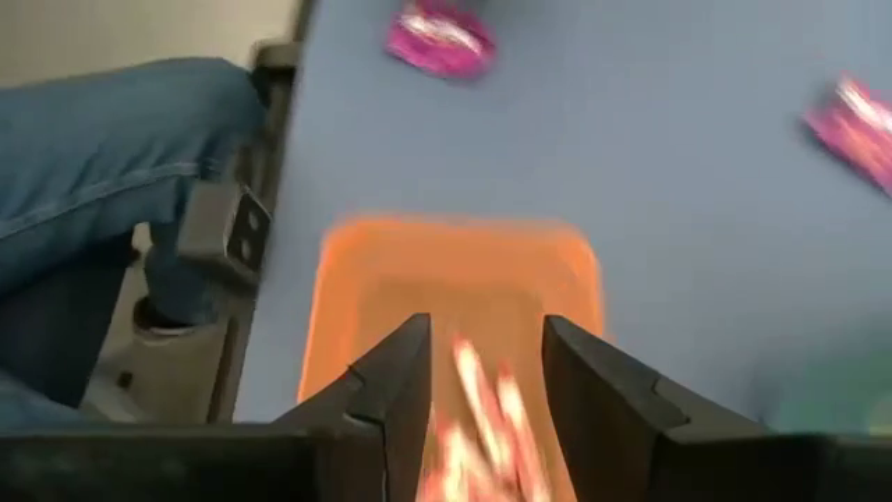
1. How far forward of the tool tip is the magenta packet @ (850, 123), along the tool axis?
241 mm ahead.
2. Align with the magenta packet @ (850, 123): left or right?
Right, I think.
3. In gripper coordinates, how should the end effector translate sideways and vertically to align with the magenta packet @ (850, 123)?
The gripper should go 280 mm right and 30 mm up.
